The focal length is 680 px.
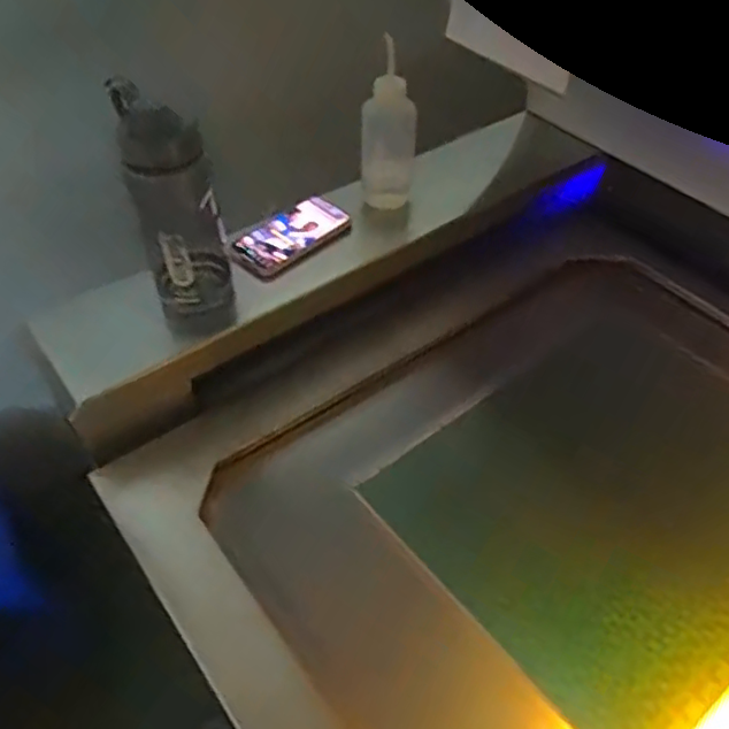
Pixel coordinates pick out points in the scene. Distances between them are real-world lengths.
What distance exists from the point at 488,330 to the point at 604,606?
1.365 ft

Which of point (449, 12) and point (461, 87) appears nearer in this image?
point (449, 12)

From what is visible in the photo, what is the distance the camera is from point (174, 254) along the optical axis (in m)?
0.746

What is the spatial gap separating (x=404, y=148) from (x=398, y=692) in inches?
26.33

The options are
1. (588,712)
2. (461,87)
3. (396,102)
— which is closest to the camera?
(588,712)

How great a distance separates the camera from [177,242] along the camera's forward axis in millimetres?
745

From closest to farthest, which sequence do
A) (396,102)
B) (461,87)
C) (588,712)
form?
(588,712)
(396,102)
(461,87)

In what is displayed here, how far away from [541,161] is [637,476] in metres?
0.504

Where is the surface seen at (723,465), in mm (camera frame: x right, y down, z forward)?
(460, 129, 863)

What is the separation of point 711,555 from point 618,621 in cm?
14.4

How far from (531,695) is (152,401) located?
0.509 metres

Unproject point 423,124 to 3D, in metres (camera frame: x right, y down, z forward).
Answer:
(0.091, -0.370, 1.041)

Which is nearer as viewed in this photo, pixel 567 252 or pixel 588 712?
pixel 588 712

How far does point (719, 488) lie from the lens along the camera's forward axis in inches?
32.52

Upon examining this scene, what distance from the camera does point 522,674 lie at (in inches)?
26.05

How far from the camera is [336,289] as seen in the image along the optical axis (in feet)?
2.932

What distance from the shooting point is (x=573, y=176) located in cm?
109.2

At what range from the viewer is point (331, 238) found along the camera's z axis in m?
0.921

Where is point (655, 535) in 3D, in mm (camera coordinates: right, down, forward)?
(331, 194, 767)

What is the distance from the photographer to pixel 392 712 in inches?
26.62

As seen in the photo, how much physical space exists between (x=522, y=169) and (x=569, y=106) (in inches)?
4.65

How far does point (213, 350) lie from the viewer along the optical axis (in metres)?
0.806
